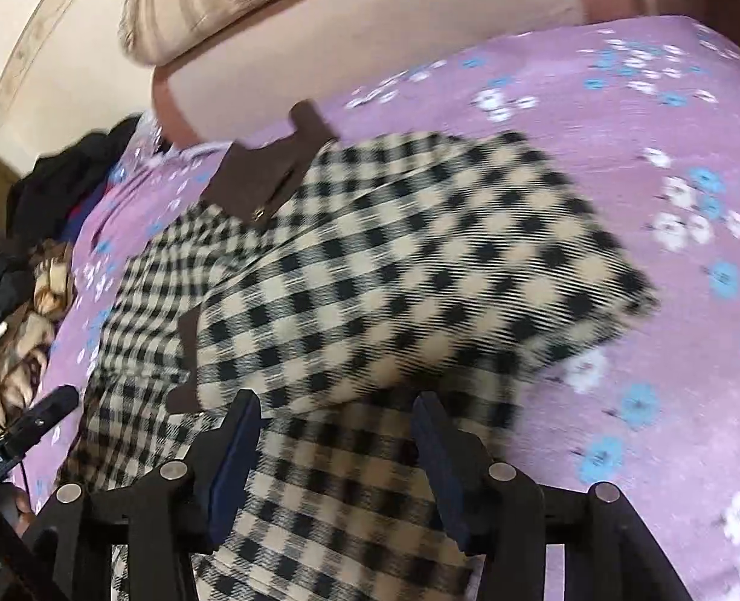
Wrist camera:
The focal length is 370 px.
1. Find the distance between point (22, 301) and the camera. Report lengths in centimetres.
46.8 centimetres
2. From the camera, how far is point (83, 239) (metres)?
0.566 metres
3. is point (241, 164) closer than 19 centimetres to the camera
No
